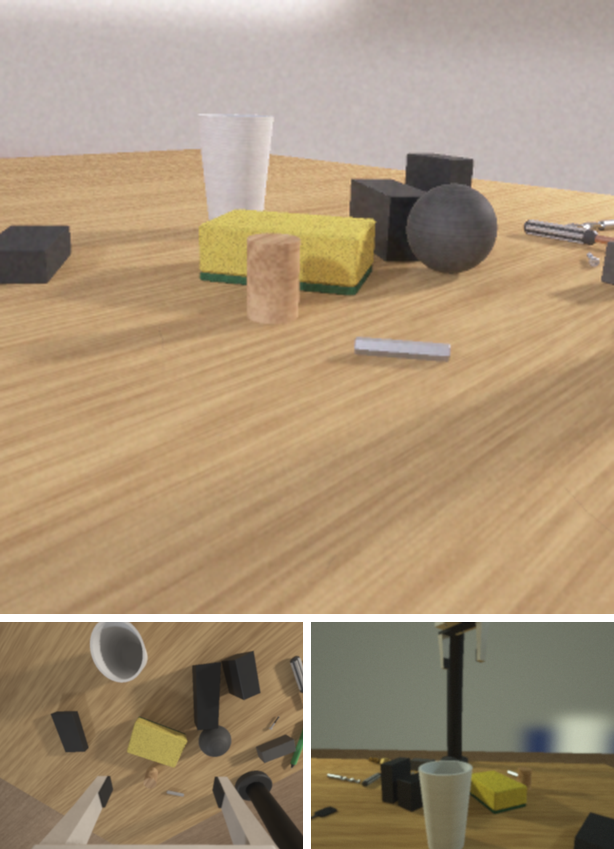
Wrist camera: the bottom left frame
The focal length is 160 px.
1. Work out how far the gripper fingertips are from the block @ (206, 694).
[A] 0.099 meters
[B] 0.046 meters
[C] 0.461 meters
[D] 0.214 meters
[D]
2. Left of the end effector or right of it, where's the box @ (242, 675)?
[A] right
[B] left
[A]
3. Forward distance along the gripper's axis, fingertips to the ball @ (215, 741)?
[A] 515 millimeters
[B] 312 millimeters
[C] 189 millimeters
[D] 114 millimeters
[C]
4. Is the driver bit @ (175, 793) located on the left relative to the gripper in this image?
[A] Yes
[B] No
[B]
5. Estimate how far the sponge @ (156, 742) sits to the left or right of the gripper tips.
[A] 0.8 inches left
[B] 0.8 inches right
[A]
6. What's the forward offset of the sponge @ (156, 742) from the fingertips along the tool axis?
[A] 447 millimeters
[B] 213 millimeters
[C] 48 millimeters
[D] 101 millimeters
[B]
